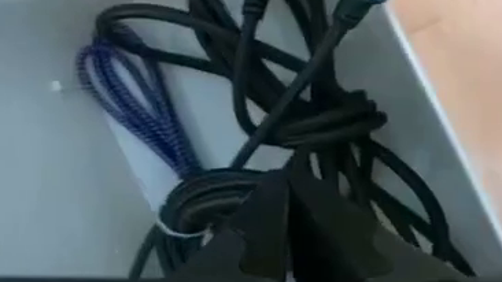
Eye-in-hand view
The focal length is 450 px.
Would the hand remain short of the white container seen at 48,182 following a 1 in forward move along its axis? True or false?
True
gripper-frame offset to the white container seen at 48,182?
It's 81 mm left, 26 mm down and 47 mm forward.
